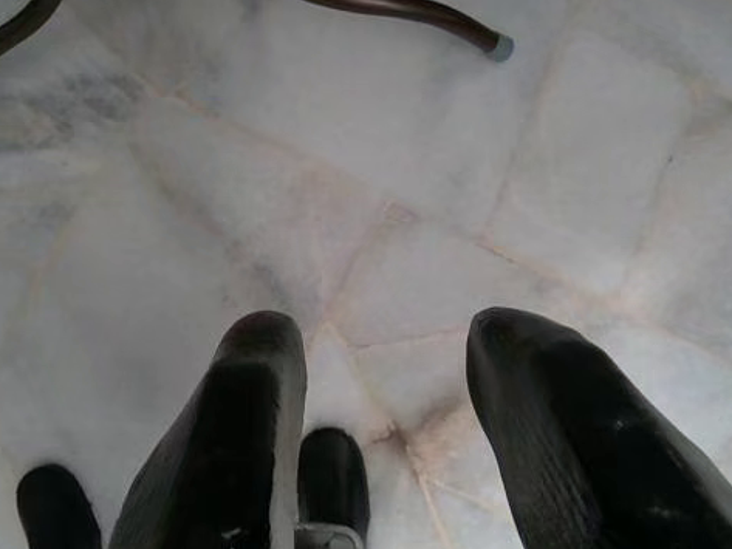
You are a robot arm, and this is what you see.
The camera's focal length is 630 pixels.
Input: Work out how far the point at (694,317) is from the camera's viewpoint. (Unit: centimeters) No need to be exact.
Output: Approximately 67 cm
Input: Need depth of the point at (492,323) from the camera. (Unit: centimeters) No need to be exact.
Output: Approximately 10 cm
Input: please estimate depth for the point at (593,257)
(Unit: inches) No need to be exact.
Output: Approximately 27 in
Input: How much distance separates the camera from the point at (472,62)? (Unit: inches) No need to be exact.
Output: Approximately 28 in
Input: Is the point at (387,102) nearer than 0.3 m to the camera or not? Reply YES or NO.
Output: NO
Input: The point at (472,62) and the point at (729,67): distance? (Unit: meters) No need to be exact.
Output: Approximately 0.27 m
